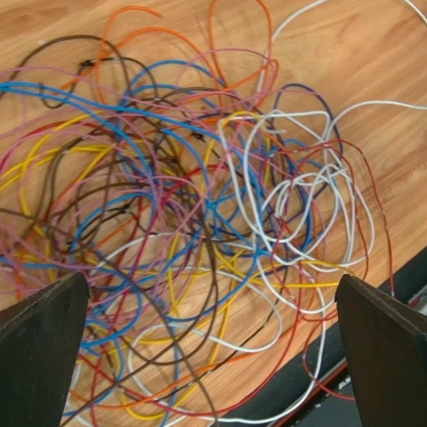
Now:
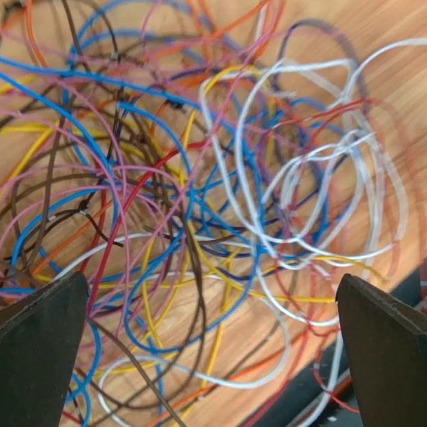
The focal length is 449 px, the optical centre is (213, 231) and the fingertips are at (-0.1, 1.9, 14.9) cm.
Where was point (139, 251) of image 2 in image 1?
[165, 247]
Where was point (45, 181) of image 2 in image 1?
[103, 186]
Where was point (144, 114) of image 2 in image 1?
[176, 141]
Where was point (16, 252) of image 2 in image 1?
[75, 238]
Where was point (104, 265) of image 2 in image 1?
[141, 254]
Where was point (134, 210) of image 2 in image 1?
[164, 213]
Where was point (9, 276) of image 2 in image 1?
[70, 253]
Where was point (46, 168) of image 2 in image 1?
[106, 175]
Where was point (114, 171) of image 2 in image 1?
[154, 180]
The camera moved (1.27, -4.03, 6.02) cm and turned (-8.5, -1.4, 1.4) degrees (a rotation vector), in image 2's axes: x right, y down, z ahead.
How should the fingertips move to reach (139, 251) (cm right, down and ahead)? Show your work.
Same point in image 1: (165, 247)
Lens distortion: small
Corrected for the turn = (165, 247) rotated by (8.5, 1.4, -1.4) degrees = (175, 181)
Parallax in y = 181 - 251 = -70 px
Pixels from centre = 181 - 231 = -50 px
Depth = (focal length * move down - pixels from centre * move ahead) / parallax = (449 * (-4.03) - (-50) * 6.02) / (-70) = (-1809.47 - (-301)) / (-70) = -1508.47 / (-70) = 21.5 cm
Right of the camera = (x - centre x) * depth / focal length = (139 - 213) * 21.5 / 449 = -3.5 cm
Down from the camera = (y - centre y) * depth / focal length = (251 - 231) * 21.5 / 449 = 1.0 cm
From the fingertips = (right, down, depth) - fingertips = (-3.5, 1.0, 21.5) - (-0.1, 1.9, 14.9) = (-3.4, -0.9, 6.6) cm
Between the fingers? no
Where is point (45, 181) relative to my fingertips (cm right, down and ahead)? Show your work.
Same point in image 1: (103, 186)
Lens distortion: small
Corrected for the turn = (103, 186) rotated by (8.5, 1.4, -1.4) degrees = (110, 120)
Parallax in x = 110 - 45 = 65 px
Pixels from centre = 110 - 213 = -103 px
Depth = (focal length * move right - pixels from centre * move ahead) / parallax = (449 * 1.27 - (-103) * 6.02) / 65 = (570.23 - (-620.06)) / 65 = 1190.29 / 65 = 18.3 cm
Right of the camera = (x - centre x) * depth / focal length = (45 - 213) * 18.3 / 449 = -6.8 cm
Down from the camera = (y - centre y) * depth / focal length = (181 - 231) * 18.3 / 449 = -2.0 cm
From the fingertips = (right, down, depth) - fingertips = (-6.8, -2.0, 18.3) - (-0.1, 1.9, 14.9) = (-6.7, -3.9, 3.4) cm
Between the fingers? no
